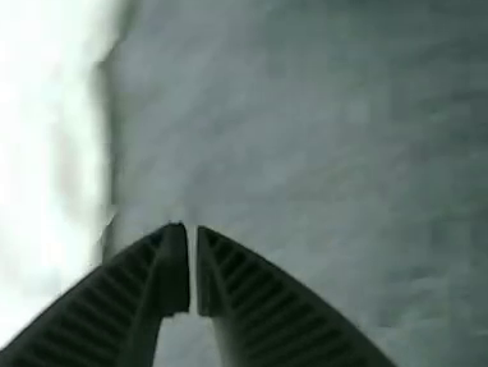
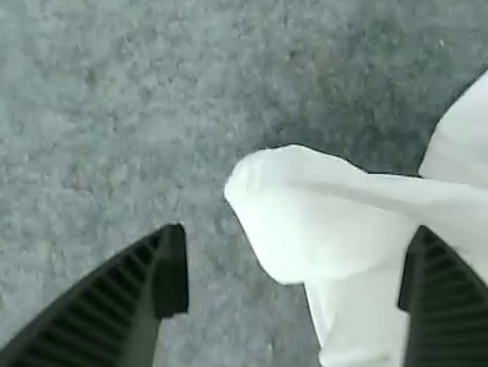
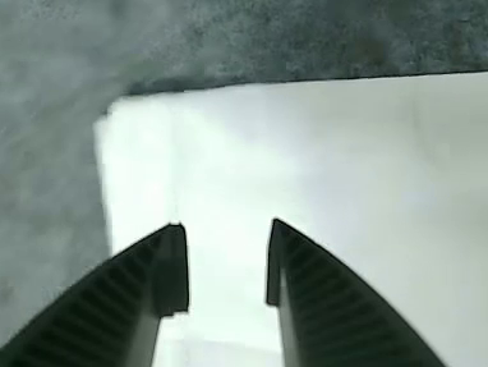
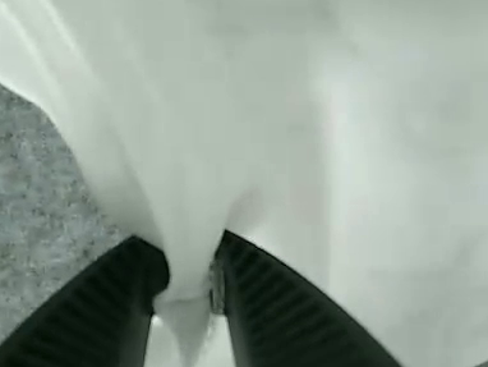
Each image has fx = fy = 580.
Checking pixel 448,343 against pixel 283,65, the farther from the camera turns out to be pixel 448,343.
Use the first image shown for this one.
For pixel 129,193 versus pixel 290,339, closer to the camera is pixel 290,339.
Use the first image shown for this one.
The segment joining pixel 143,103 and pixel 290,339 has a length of 155 millimetres.
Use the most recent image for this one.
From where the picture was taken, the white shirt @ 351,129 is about 166 millimetres away.
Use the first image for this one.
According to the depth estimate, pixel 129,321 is 101 millimetres from the camera.
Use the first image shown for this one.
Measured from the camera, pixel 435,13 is 224 millimetres away.
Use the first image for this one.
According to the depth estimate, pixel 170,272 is 120 millimetres from the camera.
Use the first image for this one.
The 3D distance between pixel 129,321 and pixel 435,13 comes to 179 millimetres.
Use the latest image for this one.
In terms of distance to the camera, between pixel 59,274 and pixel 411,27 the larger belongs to pixel 59,274.
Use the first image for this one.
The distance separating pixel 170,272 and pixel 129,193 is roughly 129 millimetres.
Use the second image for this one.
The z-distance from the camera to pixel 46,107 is 268 millimetres.
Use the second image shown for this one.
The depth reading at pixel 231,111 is 264 millimetres.
